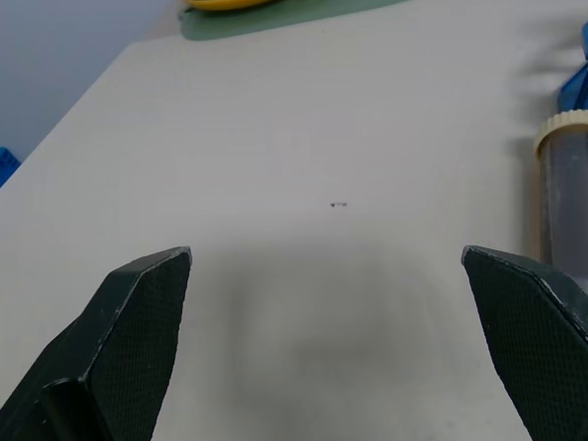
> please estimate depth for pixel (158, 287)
It's roughly 3.2 inches from the lens.
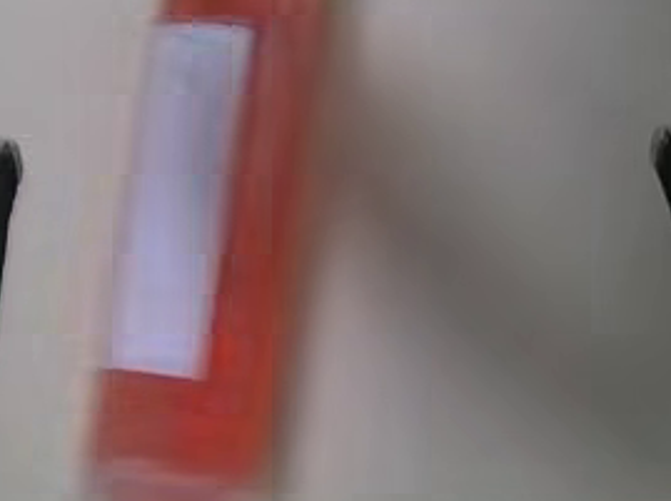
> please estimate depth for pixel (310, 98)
It's roughly 6.7 inches from the lens.
